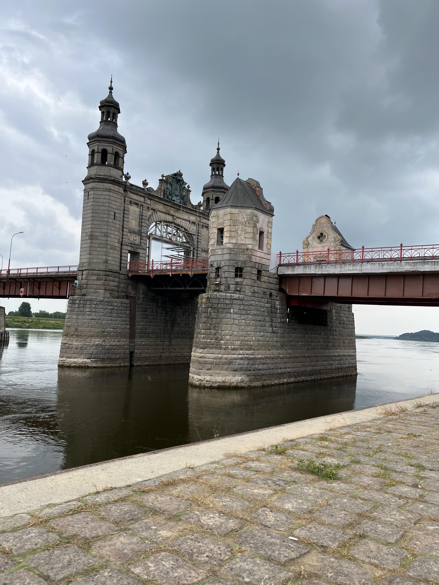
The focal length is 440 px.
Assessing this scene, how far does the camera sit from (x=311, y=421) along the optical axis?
12031 mm

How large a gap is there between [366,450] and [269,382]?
20.2m

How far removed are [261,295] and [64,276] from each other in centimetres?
2167

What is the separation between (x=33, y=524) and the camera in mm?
4832

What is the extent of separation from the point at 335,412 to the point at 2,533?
16711mm

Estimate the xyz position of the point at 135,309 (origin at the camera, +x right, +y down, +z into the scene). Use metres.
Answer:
(-7.42, 1.50, 38.72)

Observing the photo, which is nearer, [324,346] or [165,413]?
[165,413]

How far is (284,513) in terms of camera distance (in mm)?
5355

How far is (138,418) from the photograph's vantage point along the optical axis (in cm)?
1823

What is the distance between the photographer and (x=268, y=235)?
30.2 m

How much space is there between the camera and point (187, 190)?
150 ft

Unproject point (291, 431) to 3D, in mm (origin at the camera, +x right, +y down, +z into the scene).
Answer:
(1699, 3276, 10359)

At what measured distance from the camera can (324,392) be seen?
2789 cm

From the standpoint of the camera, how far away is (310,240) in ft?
128

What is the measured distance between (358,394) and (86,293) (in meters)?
22.4

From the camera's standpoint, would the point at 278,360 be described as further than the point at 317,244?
No

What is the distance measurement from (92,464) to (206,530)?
323cm

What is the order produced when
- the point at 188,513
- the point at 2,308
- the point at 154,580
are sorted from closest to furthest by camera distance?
1. the point at 154,580
2. the point at 188,513
3. the point at 2,308

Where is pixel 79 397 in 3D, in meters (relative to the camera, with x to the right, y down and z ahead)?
(-7.29, 5.43, 22.78)

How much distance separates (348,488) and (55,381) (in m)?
24.6

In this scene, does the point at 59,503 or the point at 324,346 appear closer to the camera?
the point at 59,503

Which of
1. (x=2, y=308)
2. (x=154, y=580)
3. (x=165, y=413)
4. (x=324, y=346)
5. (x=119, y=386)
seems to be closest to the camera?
(x=154, y=580)

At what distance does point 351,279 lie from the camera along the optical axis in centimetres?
2819
